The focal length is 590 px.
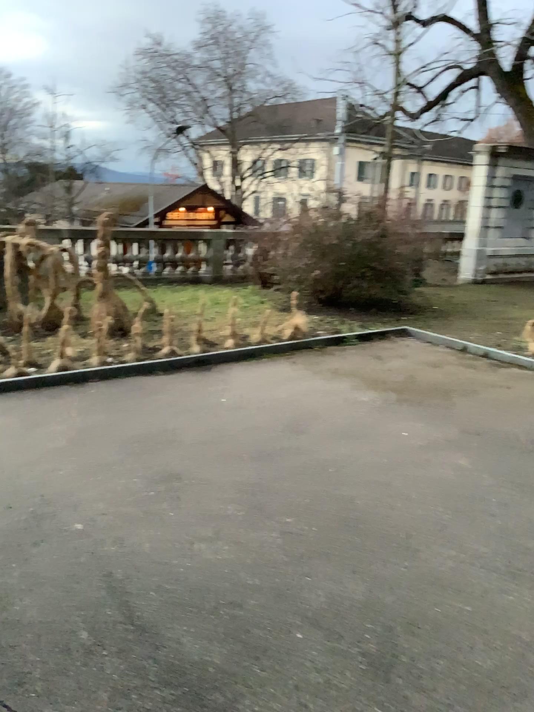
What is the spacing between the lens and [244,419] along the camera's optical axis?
4.21 metres

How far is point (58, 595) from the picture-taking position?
2.30m

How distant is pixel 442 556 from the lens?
2.67m

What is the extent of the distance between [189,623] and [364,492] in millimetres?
1343

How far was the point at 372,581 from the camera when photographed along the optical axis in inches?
97.3

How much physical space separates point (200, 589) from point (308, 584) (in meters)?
0.44

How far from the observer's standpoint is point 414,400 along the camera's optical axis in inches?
187

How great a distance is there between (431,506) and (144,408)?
7.18 ft

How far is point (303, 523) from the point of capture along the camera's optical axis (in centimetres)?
290

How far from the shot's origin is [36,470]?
3328 mm

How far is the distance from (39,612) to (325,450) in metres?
2.00

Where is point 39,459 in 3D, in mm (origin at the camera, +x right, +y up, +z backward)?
(-1329, -648, -3465)

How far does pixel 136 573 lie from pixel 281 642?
70 centimetres

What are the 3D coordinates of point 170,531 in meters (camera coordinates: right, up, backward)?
(-0.45, -0.86, -2.78)

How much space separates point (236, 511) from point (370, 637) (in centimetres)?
100

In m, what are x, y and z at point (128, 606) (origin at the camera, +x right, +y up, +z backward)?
(-0.53, -0.98, -2.26)

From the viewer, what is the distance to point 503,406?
465 cm

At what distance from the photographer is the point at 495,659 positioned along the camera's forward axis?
6.81 ft
